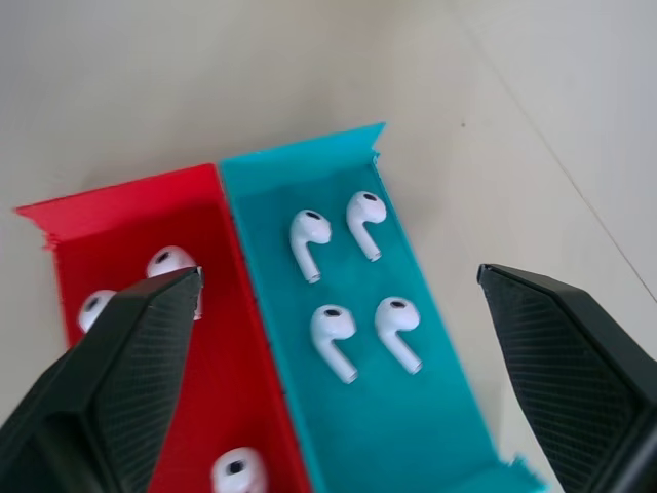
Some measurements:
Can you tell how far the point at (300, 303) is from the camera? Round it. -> 21 cm.
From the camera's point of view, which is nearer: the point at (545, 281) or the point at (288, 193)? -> The point at (545, 281).
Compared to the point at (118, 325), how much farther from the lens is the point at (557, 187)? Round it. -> 20 cm.
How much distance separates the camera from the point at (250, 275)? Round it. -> 21 cm.
